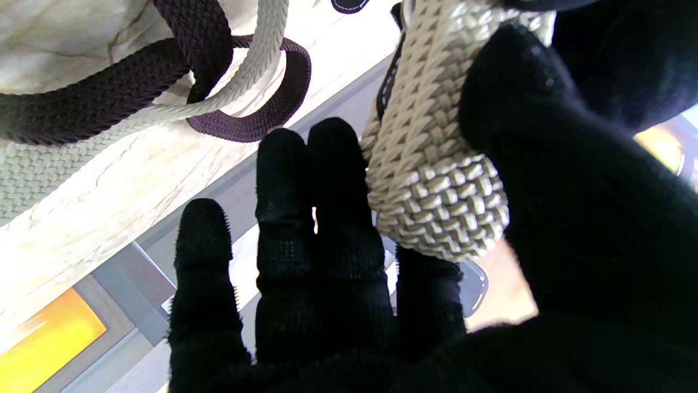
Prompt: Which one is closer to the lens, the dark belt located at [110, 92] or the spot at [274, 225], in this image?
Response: the spot at [274, 225]

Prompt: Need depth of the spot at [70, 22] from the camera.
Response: about 12.0 centimeters

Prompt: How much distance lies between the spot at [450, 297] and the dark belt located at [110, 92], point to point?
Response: about 16.9 centimeters

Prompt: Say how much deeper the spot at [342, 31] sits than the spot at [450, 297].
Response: about 22.5 centimeters

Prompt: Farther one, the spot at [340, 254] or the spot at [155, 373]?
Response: the spot at [155, 373]

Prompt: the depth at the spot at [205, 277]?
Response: about 10.4 centimeters

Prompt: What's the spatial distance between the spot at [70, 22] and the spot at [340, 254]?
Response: about 14.6 centimeters

